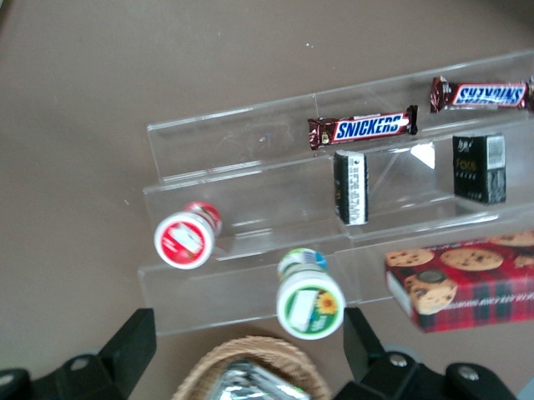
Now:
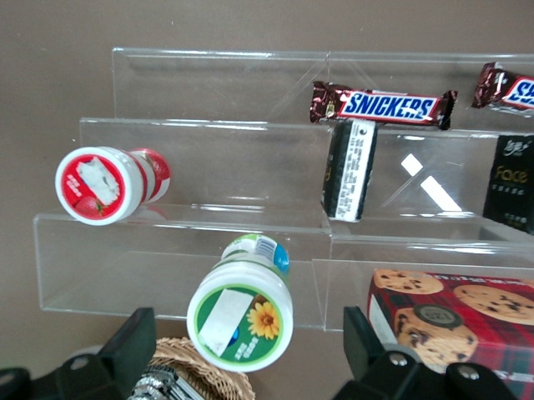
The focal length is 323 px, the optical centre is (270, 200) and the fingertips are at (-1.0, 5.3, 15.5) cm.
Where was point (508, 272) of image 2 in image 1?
[478, 233]
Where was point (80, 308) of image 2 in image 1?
[185, 328]
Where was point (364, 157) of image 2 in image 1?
[361, 178]
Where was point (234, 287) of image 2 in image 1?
[303, 289]
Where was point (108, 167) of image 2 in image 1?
[191, 227]
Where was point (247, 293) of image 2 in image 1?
[312, 290]
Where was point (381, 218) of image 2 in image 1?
[382, 213]
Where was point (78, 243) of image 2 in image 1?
[170, 283]
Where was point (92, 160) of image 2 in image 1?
[178, 225]
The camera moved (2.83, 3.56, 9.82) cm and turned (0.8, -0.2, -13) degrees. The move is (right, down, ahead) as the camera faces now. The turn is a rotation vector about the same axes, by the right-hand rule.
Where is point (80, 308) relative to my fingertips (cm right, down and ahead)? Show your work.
Same point in image 1: (185, 328)
Lens distortion: small
With the camera's turn undone = (185, 328) rotated by (-0.8, 0.2, 13) degrees = (159, 311)
Shift in x = 159 − 80 = 79 px
Pixels from centre = 159 − 270 = -111 px
Depth = (focal length × move right − pixels from centre × move ahead) / shift = (323 × 2.83 − (-111) × 9.82) / 79 = (914.09 − (-1090.02)) / 79 = 2004.11 / 79 = 25.4 cm
Right of the camera ≈ -15.2 cm
Down from the camera ≈ 8.6 cm
From the fingertips = (right, down, depth) − fingertips = (-15.2, 8.6, 25.4) − (-1.0, 5.3, 15.5) = (-14.2, 3.3, 9.9) cm
Between the fingers? no
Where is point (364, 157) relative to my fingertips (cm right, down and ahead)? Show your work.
Same point in image 1: (361, 178)
Lens distortion: small
With the camera's turn undone = (361, 178) rotated by (-0.8, 0.2, 13) degrees = (364, 204)
Shift in y = 204 − 157 = 47 px
Pixels from centre = 204 − 200 = 4 px
Depth = (focal length × move down − pixels from centre × move ahead) / shift = (323 × 3.56 − 4 × 9.82) / 47 = (1149.88 − 39.28) / 47 = 1110.6 / 47 = 23.6 cm
Right of the camera = (x − centre x) × depth / focal length = (364 − 270) × 23.6 / 323 = 6.9 cm
Down from the camera = (y − centre y) × depth / focal length = (157 − 200) × 23.6 / 323 = -3.1 cm
From the fingertips = (right, down, depth) − fingertips = (6.9, -3.1, 23.6) − (-1.0, 5.3, 15.5) = (7.9, -8.4, 8.1) cm
Between the fingers? no
